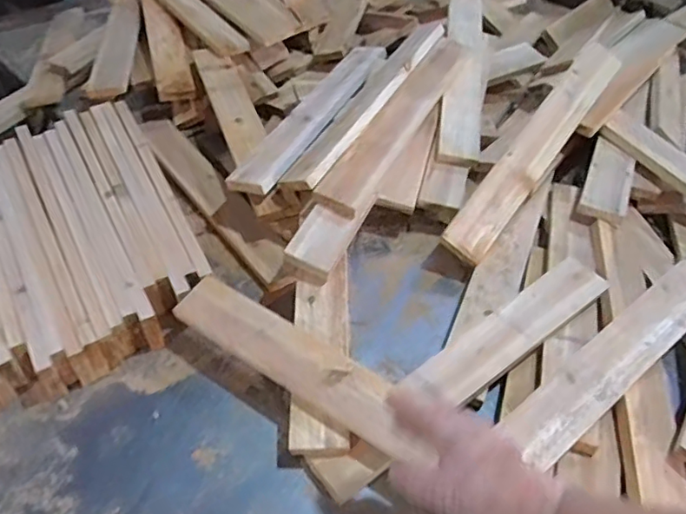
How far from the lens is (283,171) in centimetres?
88.0

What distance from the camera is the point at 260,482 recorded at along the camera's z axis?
64.0cm

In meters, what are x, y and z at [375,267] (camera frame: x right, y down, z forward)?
(0.053, 0.018, 0.912)

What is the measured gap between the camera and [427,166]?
96.5cm

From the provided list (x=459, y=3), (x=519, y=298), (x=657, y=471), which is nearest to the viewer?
(x=657, y=471)

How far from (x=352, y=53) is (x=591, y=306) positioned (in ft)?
2.38

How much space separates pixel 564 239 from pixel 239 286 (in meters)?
0.53

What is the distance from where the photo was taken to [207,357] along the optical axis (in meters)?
0.76

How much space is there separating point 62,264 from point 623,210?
0.88 metres

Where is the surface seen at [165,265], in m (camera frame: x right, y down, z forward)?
(-0.248, 0.012, 0.781)

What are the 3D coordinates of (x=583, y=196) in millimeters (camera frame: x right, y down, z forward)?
(407, -102, 945)

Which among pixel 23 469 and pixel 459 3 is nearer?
pixel 23 469

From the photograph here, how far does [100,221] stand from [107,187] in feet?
0.28

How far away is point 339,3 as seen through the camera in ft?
4.56

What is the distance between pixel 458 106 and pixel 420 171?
18.7 cm

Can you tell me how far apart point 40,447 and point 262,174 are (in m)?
0.47

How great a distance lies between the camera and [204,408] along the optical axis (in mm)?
708

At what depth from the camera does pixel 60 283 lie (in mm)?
757

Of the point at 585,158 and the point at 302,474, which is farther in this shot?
the point at 585,158

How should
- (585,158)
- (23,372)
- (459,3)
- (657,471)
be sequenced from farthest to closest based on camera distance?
(459,3)
(585,158)
(23,372)
(657,471)

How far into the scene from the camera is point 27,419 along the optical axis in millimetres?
692

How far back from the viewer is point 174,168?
3.338ft

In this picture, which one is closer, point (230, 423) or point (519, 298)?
point (230, 423)
